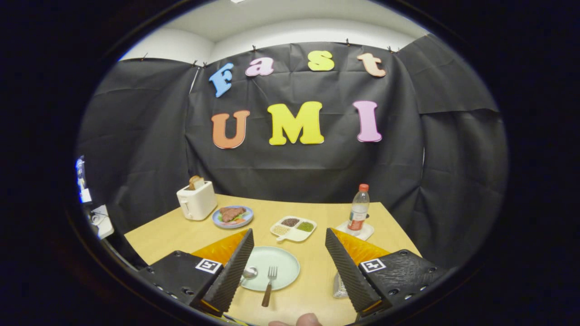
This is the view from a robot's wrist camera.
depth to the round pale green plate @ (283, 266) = 31.4 cm
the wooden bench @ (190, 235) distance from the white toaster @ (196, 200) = 18.3 cm
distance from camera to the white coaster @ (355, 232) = 44.7 cm
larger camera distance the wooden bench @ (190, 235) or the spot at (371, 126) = The spot at (371, 126)
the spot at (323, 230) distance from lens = 51.8 cm
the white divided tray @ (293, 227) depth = 52.9 cm
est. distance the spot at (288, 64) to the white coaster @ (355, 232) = 123.2 cm
